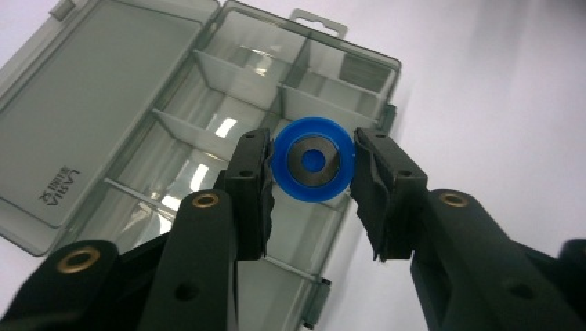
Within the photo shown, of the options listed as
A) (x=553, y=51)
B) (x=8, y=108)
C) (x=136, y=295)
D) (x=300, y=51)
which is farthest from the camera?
(x=553, y=51)

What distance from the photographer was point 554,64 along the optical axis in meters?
0.250

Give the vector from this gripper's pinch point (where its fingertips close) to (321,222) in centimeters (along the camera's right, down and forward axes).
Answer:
(1.4, 4.3, 9.3)

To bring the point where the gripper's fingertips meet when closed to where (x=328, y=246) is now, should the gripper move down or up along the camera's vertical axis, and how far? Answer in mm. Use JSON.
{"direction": "down", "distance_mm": 50}

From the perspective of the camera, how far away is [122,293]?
2.32 inches

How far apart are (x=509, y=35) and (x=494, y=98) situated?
0.232 feet

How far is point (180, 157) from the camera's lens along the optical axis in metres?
0.214

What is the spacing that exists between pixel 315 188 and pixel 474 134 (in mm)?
187

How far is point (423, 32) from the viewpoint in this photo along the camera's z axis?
25.8 cm

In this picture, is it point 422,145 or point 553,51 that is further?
point 553,51

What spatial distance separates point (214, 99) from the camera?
23.0cm

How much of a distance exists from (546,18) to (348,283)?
292 millimetres

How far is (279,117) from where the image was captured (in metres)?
0.223

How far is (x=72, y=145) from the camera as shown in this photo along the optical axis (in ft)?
0.687

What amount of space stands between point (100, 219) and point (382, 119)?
186 millimetres

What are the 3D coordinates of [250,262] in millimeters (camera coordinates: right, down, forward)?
(-27, 62, 191)

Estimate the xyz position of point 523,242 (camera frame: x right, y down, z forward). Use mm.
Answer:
(154, 51, 200)

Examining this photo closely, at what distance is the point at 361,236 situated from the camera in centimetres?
19.9

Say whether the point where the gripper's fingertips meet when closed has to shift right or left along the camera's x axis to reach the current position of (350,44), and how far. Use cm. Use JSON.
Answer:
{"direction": "right", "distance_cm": 3.4}

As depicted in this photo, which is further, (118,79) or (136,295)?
(118,79)

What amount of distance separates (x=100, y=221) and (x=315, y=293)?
13.9cm

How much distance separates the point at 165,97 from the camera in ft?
0.624

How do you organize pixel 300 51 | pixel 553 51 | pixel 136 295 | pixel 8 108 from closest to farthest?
pixel 136 295, pixel 300 51, pixel 8 108, pixel 553 51

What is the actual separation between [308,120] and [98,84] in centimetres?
21.0

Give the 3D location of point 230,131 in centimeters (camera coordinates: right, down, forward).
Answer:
(-4.7, -2.5, 22.2)

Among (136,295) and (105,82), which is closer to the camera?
(136,295)

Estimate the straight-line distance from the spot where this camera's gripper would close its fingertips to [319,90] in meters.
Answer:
0.139
